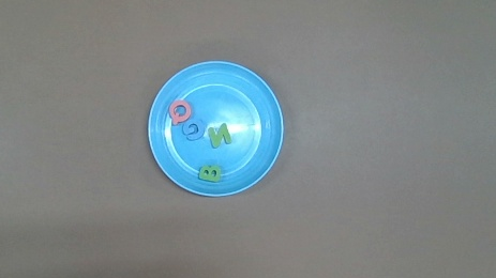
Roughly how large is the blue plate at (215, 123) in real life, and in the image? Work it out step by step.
Physical span ≈ 19.7 cm
Edges: (168, 176), (262, 81)
Span in pixels = √((262 - 168)² + (176 - 81)²) = 134 px
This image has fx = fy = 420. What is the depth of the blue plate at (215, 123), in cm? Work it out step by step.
Distance = focal length · physical span / span in pixels = 420 · 19.7 / 134 = 61.7 cm
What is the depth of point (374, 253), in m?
0.637
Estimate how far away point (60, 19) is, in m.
0.627
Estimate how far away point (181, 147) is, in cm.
62.6
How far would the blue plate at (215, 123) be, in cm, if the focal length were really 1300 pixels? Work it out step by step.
Distance = focal length · physical span / span in pixels = 1300 · 19.7 / 134 = 191.1 cm
